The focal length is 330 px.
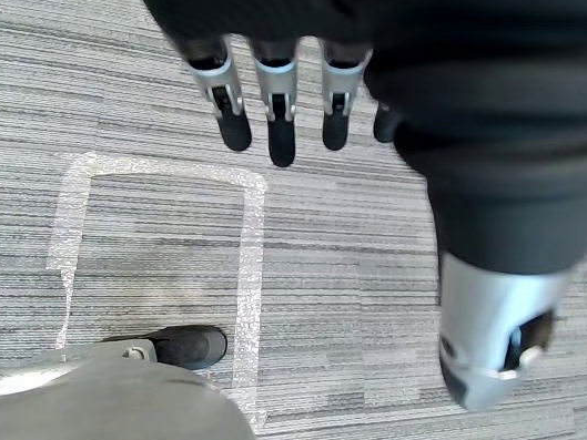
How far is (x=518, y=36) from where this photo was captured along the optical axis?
40mm

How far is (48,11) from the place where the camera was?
59.1 centimetres

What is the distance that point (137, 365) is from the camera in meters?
0.248

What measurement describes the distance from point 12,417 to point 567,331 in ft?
2.931

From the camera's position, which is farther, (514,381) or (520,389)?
(520,389)

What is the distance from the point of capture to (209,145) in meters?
0.603

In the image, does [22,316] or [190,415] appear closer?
[190,415]

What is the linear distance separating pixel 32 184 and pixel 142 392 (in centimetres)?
49.1

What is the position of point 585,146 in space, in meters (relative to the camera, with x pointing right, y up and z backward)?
(0.040, 0.010, -0.043)

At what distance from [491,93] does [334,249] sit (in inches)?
22.51

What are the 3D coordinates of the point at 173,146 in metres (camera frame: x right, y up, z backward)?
(-0.204, 0.126, -0.590)

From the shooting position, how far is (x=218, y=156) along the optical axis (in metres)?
0.603

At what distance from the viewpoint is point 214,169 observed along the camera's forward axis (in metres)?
0.597

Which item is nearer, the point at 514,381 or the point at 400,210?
the point at 514,381

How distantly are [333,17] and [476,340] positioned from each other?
7.9cm

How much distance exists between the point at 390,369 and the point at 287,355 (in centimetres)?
18.8

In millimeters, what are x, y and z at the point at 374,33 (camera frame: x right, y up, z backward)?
(13, 30, -52)

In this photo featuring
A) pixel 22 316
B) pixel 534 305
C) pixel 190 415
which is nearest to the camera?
pixel 534 305

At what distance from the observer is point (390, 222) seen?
2.106 ft

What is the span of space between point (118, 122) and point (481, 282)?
634 millimetres

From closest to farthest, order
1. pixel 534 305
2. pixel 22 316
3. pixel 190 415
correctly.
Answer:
pixel 534 305 < pixel 190 415 < pixel 22 316

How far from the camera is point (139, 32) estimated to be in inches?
24.25

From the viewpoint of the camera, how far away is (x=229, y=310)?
55.6cm
